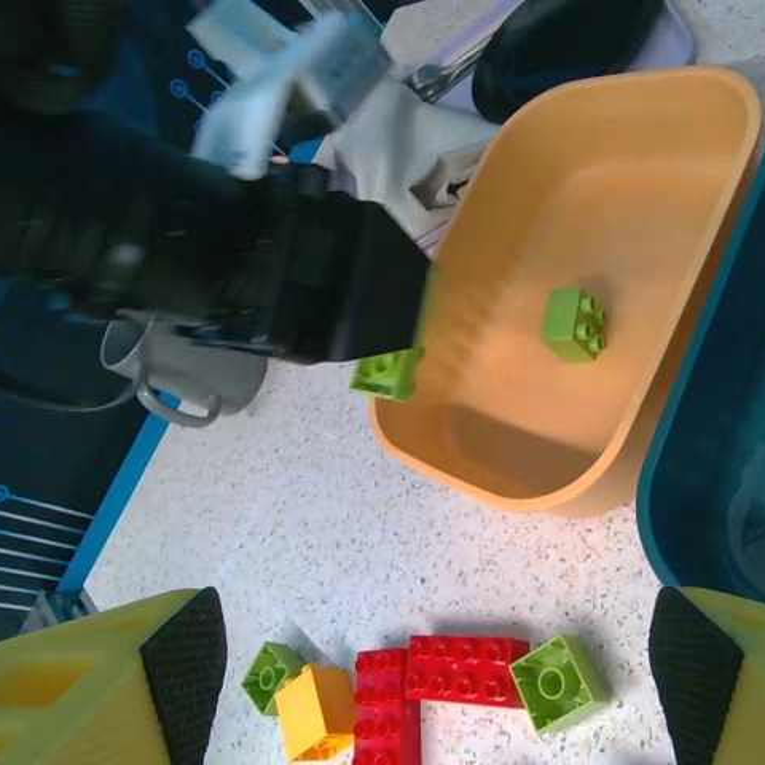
> So, the small red lego near [466, 670] or the orange tray near [608, 190], which would you say is closer to the gripper's fingertips?
small red lego
> In the picture, does the path from the green brick near [561, 686] to the orange tray near [608, 190] go down or up?
up
> In the picture, would the orange tray near [608, 190] be moved right or left to get to the yellow brick near [317, 700]?
left
> Getting the green brick near [561, 686] to the yellow brick near [317, 700] means moving it which way on screen, right or left?
left
> If someone slid the orange tray near [608, 190] over to the yellow brick near [317, 700], would it travel up or down in the frame?
down
